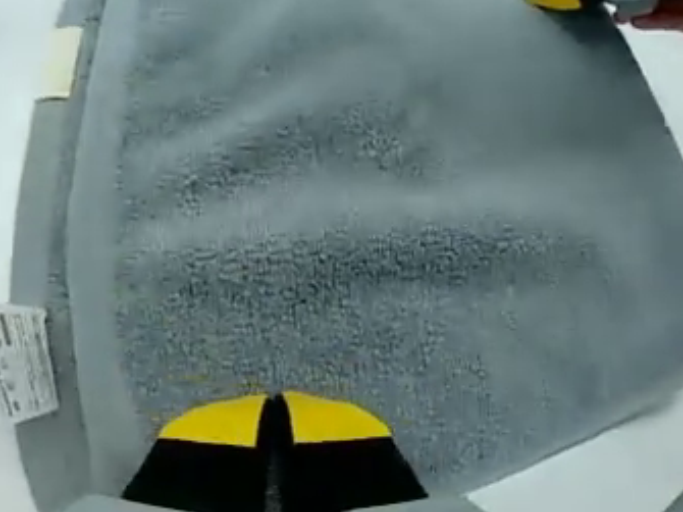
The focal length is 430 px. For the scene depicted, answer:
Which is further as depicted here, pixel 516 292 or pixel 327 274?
pixel 516 292

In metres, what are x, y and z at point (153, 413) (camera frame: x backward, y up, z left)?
(-0.111, -0.047, 0.052)

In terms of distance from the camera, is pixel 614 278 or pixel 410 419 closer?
pixel 410 419

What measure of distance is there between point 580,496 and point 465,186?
0.15m

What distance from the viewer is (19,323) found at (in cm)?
9.8

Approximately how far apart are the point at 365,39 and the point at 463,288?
0.368ft

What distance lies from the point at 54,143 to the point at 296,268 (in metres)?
0.10

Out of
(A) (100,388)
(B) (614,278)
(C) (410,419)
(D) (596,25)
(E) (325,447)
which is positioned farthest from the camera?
(D) (596,25)

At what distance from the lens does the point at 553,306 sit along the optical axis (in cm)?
16.2

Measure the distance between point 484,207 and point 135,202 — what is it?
124mm

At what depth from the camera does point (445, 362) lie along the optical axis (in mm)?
138

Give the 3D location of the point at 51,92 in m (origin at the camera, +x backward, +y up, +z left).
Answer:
(-0.133, 0.062, 0.113)

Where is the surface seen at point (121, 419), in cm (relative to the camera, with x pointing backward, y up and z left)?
(-10.7, -4.9, 6.1)

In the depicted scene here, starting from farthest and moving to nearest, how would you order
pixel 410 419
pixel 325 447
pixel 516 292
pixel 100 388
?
pixel 516 292 > pixel 410 419 > pixel 100 388 > pixel 325 447

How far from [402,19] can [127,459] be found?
8.35 inches

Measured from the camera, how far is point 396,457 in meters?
0.08

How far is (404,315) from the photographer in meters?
0.14

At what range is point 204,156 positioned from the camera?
134 mm

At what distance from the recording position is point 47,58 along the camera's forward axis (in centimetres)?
13.6

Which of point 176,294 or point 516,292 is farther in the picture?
point 516,292

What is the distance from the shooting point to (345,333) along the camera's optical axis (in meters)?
0.13

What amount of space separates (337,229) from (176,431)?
0.255 ft

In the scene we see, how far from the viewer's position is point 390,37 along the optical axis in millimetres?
177
